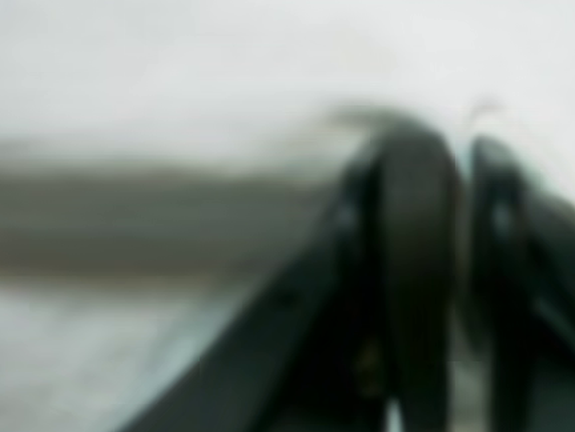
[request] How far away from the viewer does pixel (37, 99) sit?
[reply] About 16.6cm
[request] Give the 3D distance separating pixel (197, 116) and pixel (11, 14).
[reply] About 4.4cm
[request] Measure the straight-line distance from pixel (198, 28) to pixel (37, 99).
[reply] About 3.6cm
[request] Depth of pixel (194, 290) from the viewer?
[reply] About 16.0cm
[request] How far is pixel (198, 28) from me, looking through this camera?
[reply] About 16.8cm
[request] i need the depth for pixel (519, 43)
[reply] About 16.1cm
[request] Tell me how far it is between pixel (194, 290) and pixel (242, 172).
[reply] About 2.6cm
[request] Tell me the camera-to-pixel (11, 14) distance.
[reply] About 17.1cm
